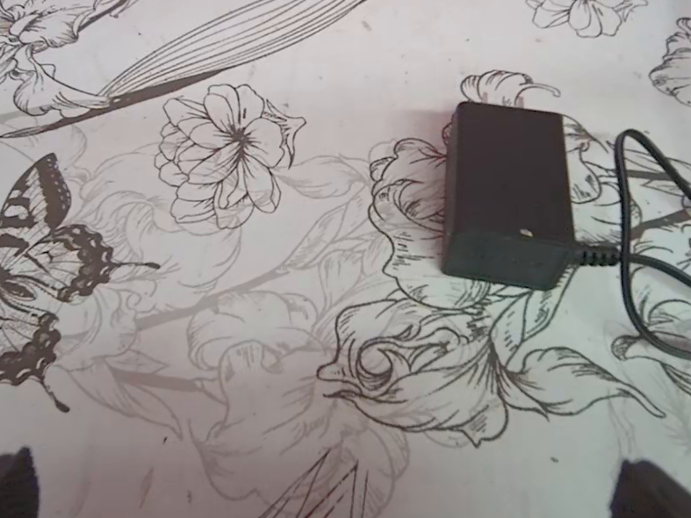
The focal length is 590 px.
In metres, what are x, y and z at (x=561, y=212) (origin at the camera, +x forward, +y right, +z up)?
(0.174, 0.062, 0.014)

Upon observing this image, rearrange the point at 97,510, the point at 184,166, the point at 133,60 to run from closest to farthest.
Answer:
the point at 97,510 < the point at 184,166 < the point at 133,60

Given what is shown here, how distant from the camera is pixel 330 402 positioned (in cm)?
17.2

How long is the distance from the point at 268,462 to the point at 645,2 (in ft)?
0.80

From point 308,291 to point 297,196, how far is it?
0.112 feet

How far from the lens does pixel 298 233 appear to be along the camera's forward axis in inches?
7.77

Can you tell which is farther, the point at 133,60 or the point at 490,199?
the point at 133,60

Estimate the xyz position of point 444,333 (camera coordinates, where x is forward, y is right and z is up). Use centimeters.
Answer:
(18.3, 2.9, -1.9)

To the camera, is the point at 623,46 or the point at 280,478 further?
the point at 623,46

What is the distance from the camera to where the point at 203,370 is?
0.574 ft

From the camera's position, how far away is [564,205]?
0.574 feet

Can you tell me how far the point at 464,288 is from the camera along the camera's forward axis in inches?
7.48

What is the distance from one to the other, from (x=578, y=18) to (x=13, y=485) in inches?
10.16

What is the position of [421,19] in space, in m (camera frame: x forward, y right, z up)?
(0.251, 0.033, 0.100)

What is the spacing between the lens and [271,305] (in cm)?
18.5

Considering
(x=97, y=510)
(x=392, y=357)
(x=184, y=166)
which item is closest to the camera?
(x=97, y=510)

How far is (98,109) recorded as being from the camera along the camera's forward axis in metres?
0.22

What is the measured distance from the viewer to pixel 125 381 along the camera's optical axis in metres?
0.17

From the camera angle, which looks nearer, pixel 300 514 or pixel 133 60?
pixel 300 514

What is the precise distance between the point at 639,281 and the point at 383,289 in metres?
0.08

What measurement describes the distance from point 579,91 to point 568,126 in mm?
20

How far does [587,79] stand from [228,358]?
17.2 cm

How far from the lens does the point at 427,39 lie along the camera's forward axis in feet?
0.80
